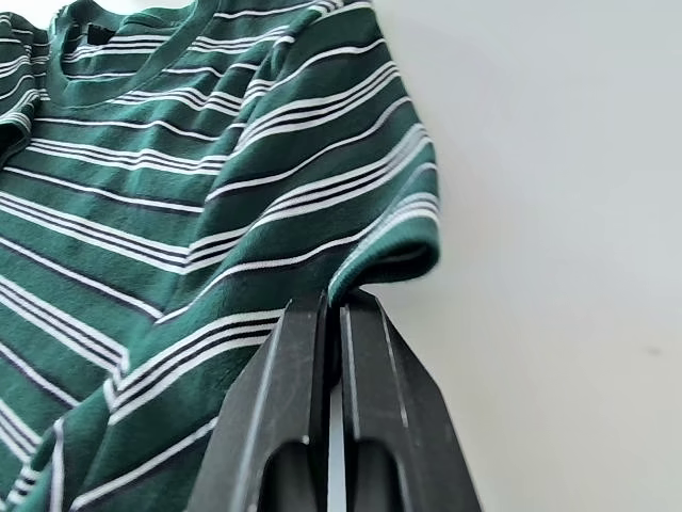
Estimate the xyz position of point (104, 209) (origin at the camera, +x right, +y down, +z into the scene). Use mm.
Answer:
(-102, -28, 142)

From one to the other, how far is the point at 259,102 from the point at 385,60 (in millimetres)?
52

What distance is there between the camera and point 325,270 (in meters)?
0.098

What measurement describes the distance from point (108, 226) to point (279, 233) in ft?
0.288

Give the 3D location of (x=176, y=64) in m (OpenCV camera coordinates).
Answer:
(-0.086, -0.111, 0.171)

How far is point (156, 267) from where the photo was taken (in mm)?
122

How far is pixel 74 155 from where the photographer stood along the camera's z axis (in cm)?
16.7

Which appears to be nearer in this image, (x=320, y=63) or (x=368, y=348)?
(x=368, y=348)

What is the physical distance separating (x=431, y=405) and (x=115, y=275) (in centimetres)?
12.5

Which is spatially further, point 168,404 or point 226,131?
point 226,131

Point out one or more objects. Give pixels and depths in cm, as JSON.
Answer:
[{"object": "sleeve", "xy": [389, 228], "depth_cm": 9.0}]

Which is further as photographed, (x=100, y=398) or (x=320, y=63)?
(x=320, y=63)

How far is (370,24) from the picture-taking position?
13.3cm

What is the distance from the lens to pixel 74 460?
81mm

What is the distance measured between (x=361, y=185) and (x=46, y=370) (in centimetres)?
13.1

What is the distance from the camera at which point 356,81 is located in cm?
12.4

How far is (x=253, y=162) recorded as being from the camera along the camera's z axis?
11.6cm

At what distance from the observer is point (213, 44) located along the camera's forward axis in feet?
0.548
